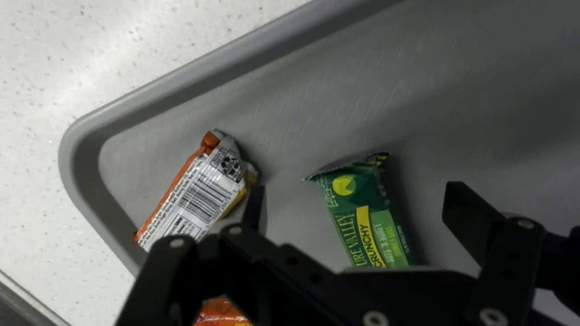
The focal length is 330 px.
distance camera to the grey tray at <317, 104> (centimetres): 21
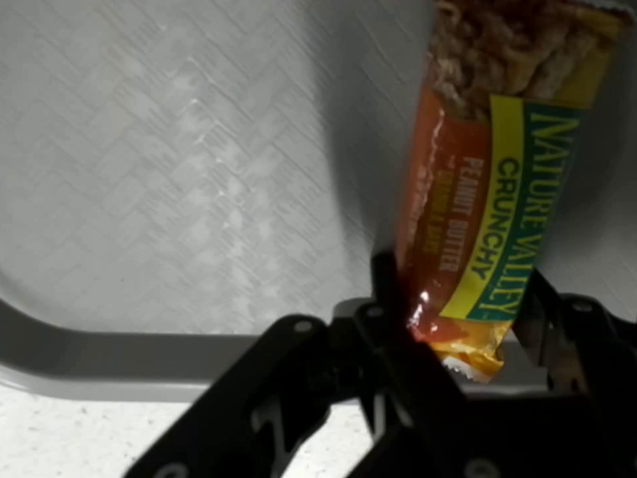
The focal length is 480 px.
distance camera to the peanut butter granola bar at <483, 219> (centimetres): 12
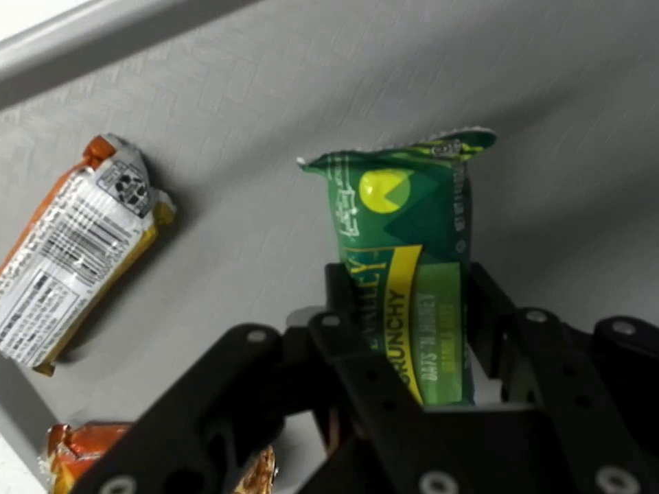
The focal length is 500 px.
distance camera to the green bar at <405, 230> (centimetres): 15
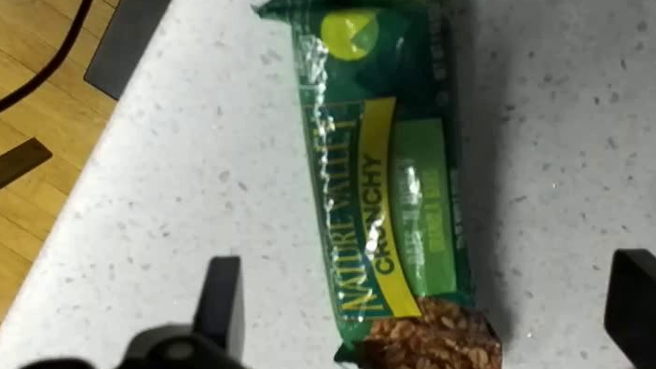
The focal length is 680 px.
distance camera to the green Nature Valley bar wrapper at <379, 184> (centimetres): 19
